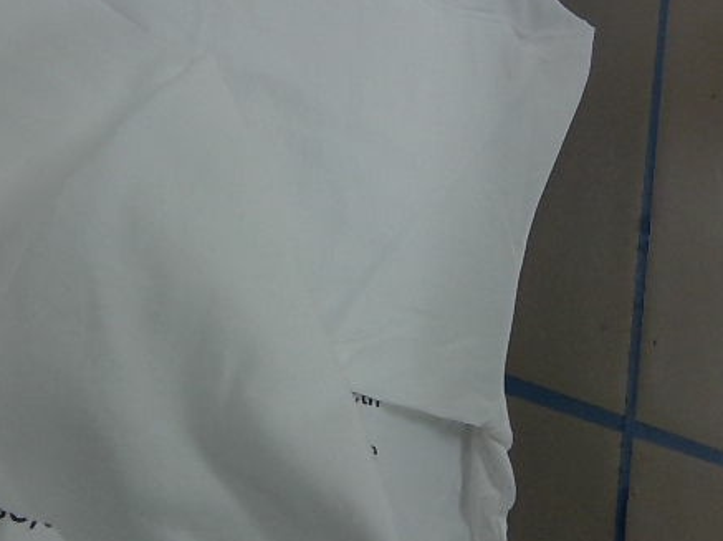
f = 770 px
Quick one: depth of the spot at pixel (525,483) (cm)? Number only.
40.6
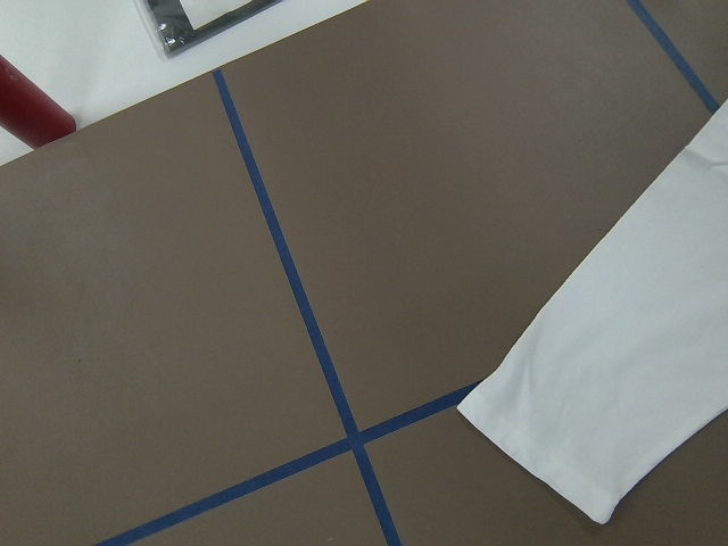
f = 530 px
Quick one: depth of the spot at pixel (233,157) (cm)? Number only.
52.0
